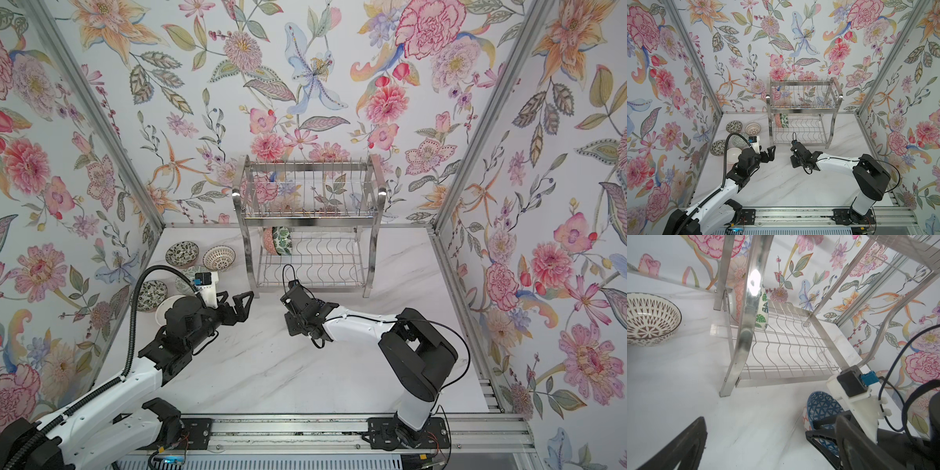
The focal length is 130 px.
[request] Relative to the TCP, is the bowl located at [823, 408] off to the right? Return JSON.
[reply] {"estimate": true}
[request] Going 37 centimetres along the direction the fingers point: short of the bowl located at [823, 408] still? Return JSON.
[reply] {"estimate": false}
